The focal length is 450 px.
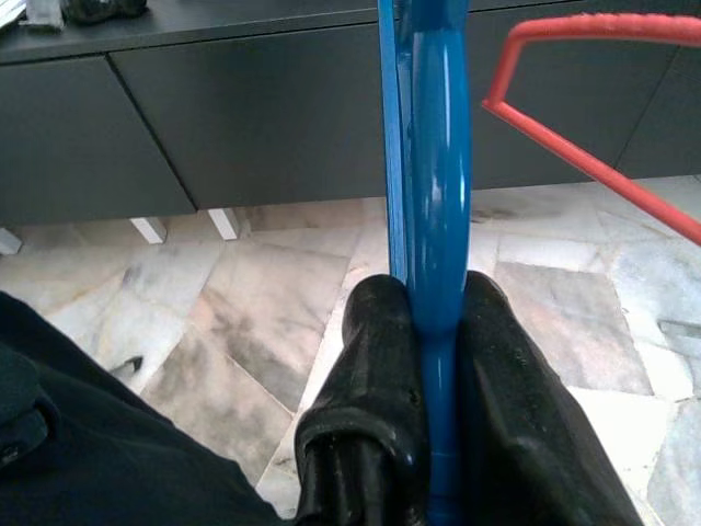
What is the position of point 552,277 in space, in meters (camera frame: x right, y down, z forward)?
(0.428, 0.047, 0.943)

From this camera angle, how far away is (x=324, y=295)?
0.987 metres

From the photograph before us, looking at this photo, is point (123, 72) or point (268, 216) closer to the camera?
point (123, 72)

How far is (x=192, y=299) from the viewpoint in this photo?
1.022m

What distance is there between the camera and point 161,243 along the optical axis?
1.126 m

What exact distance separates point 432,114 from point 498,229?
1.013 m

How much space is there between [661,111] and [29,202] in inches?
44.50

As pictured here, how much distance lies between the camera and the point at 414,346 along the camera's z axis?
0.229ft

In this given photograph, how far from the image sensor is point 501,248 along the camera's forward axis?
3.278 feet

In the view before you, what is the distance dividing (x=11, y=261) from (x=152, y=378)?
584mm

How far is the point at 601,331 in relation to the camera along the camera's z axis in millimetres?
865

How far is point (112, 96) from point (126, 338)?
55.0cm

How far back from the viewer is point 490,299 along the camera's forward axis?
7.7 centimetres

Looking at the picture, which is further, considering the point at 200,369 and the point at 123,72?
the point at 200,369

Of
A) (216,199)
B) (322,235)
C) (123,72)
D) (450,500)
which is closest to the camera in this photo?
(450,500)

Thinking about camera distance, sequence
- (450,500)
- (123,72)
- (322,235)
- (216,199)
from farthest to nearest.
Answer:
(322,235) > (216,199) > (123,72) > (450,500)

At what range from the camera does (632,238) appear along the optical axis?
0.976m

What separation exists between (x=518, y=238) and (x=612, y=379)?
1.139 feet

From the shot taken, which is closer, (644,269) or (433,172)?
(433,172)

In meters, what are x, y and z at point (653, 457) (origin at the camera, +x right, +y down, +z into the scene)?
(0.500, 0.336, 0.734)

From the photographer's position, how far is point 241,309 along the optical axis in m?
0.992

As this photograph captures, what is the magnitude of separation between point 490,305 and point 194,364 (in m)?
0.953

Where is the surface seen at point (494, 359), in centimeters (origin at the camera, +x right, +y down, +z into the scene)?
(2.1, 1.5, 6.5)
